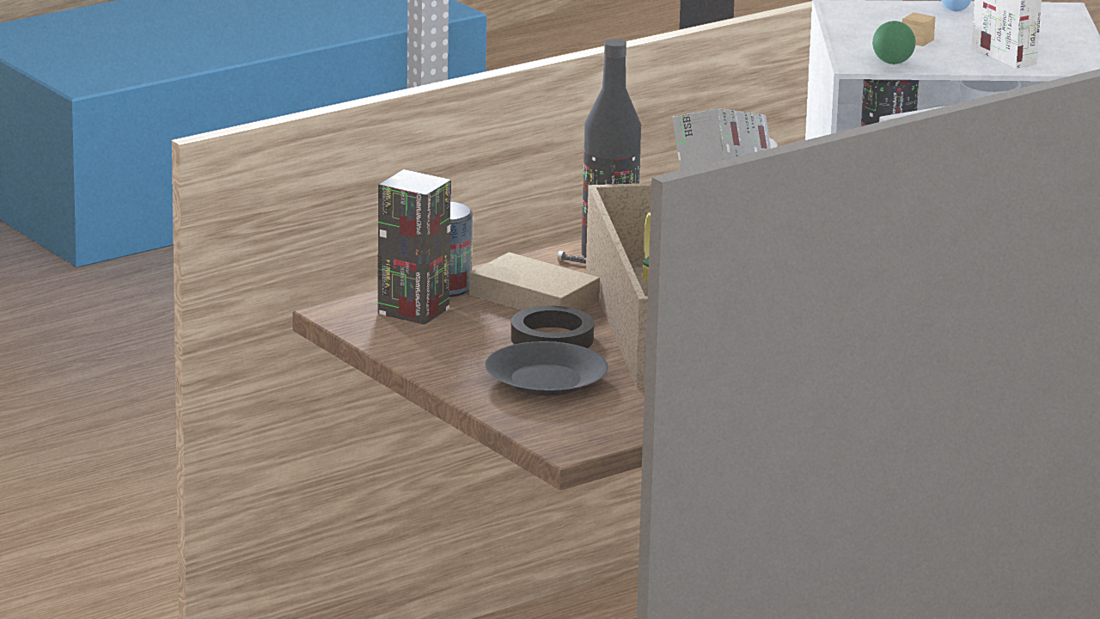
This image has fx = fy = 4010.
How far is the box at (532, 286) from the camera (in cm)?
530.4
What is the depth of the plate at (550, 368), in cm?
499.6
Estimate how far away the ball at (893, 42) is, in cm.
534.7
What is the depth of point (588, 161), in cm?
537.2
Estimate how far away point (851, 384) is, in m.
4.773
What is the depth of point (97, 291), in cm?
710.7
